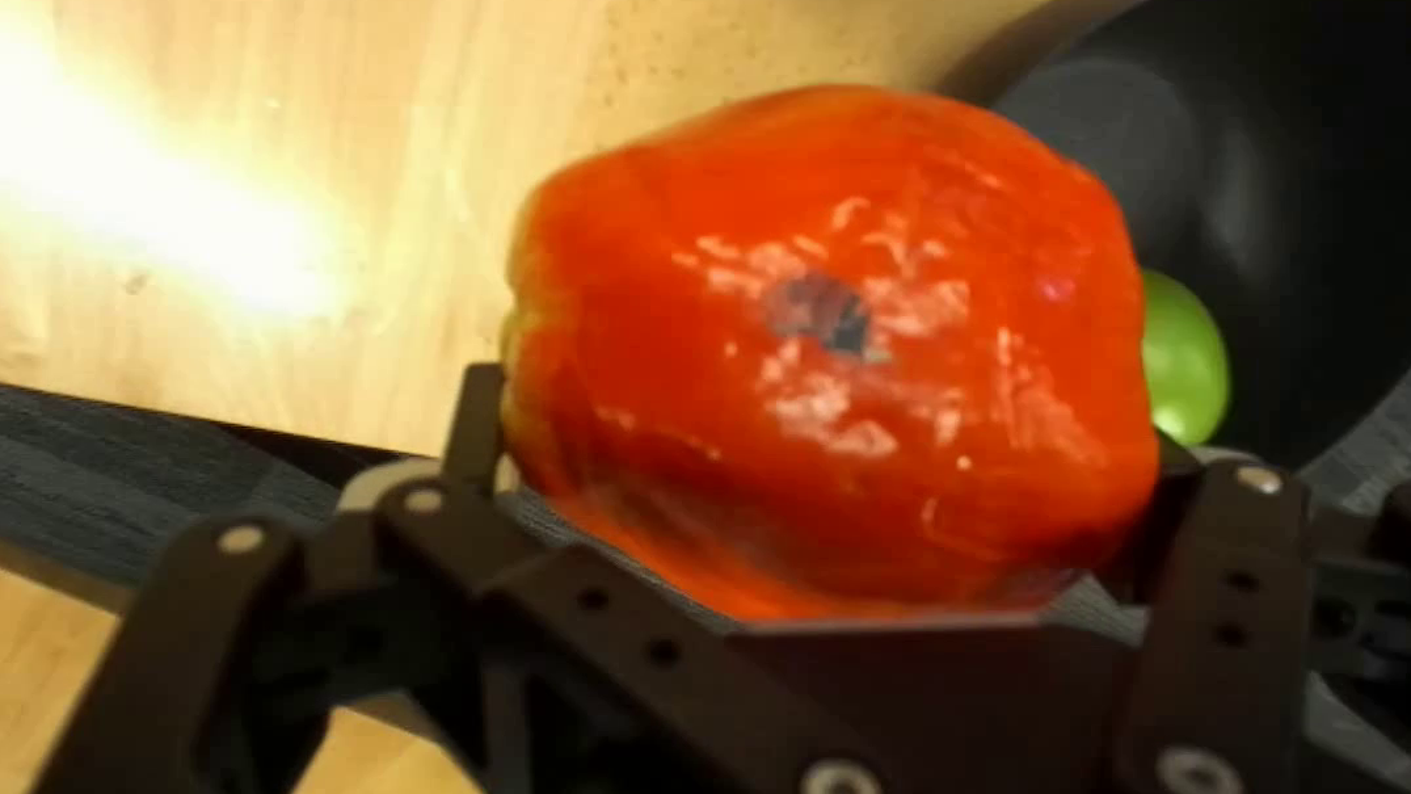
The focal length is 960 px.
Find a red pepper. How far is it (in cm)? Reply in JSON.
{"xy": [824, 410], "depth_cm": 11.2}
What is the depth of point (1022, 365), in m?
0.115
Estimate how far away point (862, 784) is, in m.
0.067
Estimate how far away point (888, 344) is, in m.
0.112
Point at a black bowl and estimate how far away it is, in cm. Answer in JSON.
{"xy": [1243, 78], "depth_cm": 27.5}
